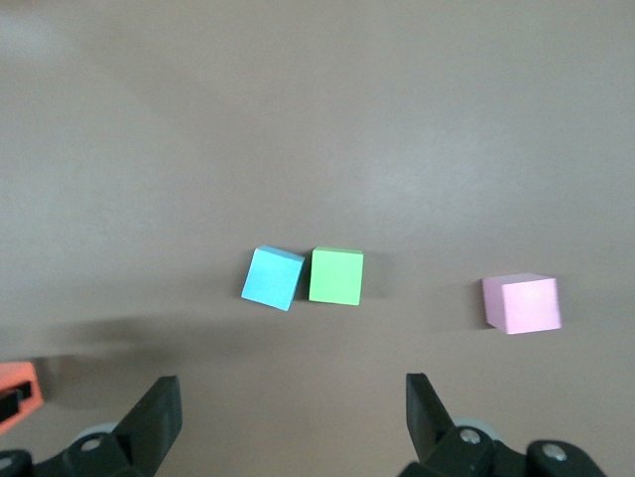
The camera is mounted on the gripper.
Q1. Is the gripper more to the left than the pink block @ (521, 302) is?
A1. yes

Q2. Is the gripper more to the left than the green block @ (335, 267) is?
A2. yes

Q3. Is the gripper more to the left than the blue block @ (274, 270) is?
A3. no

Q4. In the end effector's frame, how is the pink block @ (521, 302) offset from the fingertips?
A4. right by 10 inches, down by 2 inches, forward by 11 inches

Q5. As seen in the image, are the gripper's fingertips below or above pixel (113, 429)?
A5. above

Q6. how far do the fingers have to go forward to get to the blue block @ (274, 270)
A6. 11 inches

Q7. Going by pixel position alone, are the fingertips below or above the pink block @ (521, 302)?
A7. below

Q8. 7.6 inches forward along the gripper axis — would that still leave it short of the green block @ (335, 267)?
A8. yes

